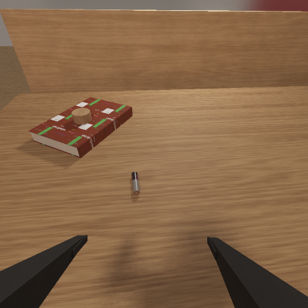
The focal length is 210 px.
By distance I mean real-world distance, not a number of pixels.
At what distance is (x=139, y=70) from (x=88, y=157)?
444 millimetres

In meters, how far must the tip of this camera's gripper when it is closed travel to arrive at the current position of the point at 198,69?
0.718

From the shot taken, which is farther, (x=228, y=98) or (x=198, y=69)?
(x=198, y=69)

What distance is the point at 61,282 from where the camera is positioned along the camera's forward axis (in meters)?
0.234

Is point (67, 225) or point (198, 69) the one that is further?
point (198, 69)

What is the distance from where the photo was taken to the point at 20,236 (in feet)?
0.913

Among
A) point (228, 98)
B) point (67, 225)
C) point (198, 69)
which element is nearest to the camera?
point (67, 225)

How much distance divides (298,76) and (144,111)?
2.141 feet

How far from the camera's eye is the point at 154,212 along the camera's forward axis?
0.303 m

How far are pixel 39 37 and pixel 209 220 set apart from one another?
71.4 cm

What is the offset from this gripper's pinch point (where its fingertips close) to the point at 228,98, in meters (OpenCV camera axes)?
(0.231, -0.227, 0.486)

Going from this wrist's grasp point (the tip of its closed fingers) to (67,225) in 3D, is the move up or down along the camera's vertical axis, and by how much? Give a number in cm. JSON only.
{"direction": "down", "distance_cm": 4.2}

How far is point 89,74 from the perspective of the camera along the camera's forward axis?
720 millimetres

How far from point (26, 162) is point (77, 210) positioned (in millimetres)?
166

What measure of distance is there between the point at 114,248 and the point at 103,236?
0.076ft

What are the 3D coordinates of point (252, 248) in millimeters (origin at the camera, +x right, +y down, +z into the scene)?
(126, 120, 258)

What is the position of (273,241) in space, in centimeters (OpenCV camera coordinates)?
(15.6, 11.4, 26.4)

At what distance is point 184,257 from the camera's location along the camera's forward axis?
0.251m

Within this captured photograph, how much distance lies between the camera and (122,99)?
61.2 cm

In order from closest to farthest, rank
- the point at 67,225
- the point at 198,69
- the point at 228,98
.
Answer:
1. the point at 67,225
2. the point at 228,98
3. the point at 198,69

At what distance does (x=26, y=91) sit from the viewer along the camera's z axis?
2345 millimetres

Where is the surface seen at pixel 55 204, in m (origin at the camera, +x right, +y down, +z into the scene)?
(-0.147, 0.076, 0.317)

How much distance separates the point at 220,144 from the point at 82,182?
0.283 metres

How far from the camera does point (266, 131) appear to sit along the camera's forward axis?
0.473m

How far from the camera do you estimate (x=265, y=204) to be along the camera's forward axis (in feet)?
1.016
